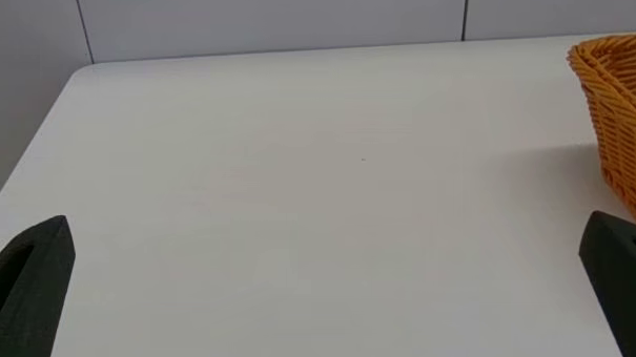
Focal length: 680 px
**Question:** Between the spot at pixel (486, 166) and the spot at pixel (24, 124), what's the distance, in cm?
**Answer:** 50.1 centimeters

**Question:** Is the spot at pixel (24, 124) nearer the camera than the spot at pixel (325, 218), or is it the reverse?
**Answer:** the spot at pixel (325, 218)

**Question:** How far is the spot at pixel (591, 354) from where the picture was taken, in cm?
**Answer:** 37.8 centimeters

